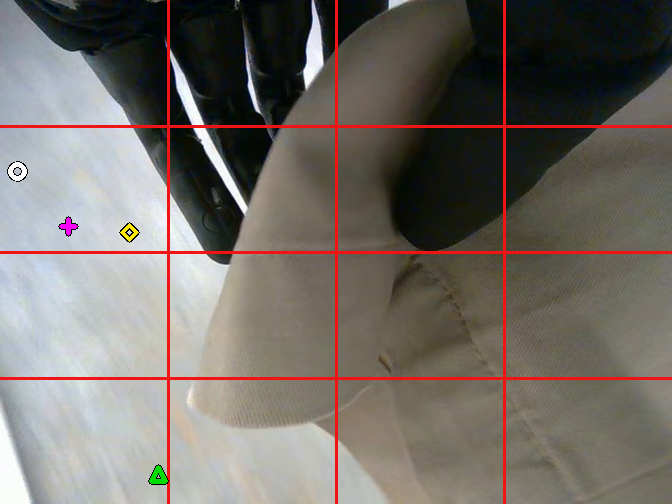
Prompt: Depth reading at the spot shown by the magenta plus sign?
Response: 77.1 cm

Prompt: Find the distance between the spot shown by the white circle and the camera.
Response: 82.1 cm

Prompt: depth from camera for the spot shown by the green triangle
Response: 60.3 cm

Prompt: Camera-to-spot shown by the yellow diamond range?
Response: 76.5 cm

